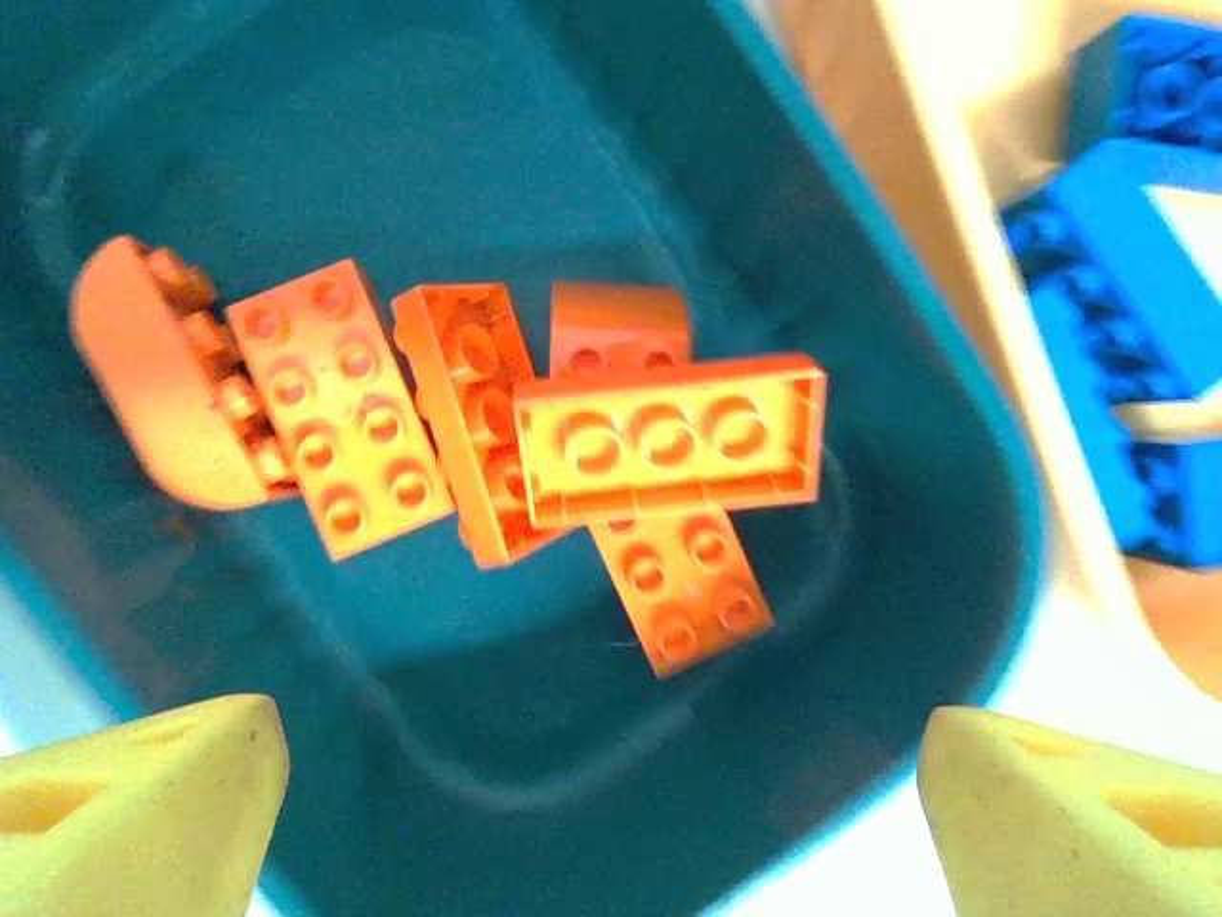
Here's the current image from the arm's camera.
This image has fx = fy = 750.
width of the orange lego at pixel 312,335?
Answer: around 0.031 m
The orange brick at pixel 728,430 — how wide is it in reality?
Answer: around 0.032 m
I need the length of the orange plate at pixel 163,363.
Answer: around 0.062 m
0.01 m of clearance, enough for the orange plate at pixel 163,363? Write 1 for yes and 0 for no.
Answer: 0
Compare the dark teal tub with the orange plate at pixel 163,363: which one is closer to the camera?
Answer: the orange plate
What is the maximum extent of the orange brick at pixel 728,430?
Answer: around 0.065 m
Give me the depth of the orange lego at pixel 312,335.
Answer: around 0.171 m
